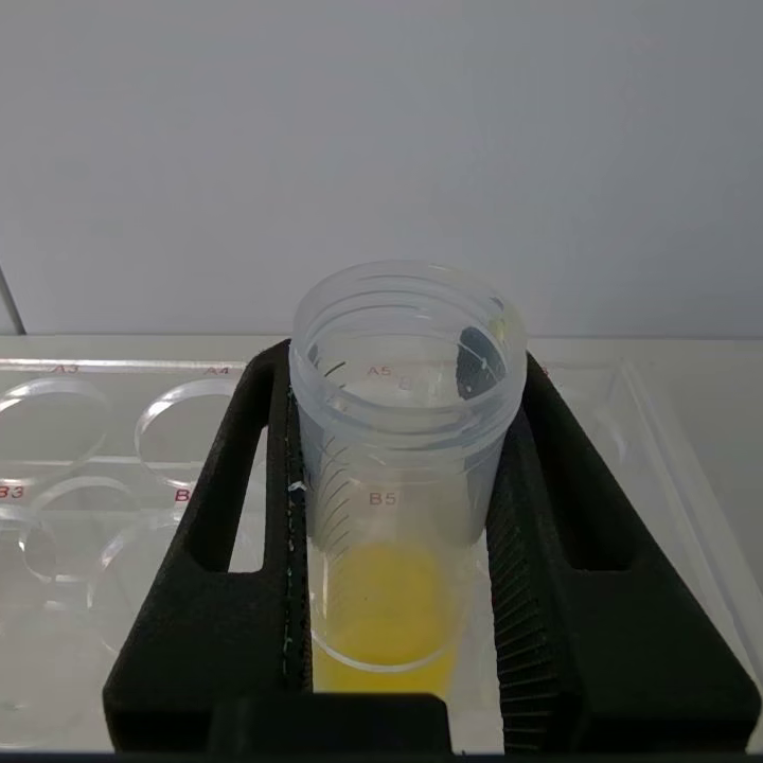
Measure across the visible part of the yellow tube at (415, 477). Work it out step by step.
Real size ≈ 3.2 cm
Edges: (305, 472), (494, 481)
Size in the image = √((494 - 305)² + (481 - 472)²) = 189 px
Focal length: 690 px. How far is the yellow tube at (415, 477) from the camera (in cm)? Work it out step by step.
Depth = focal length × real size / size in the image = 690 × 3.2 / 189 = 11.7 cm
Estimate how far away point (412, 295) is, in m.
0.134
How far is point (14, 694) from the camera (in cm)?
17.2
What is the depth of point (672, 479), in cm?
22.6
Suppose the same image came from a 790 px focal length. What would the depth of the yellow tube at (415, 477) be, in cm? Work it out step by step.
Depth = focal length × real size / size in the image = 790 × 3.2 / 189 = 13.4 cm
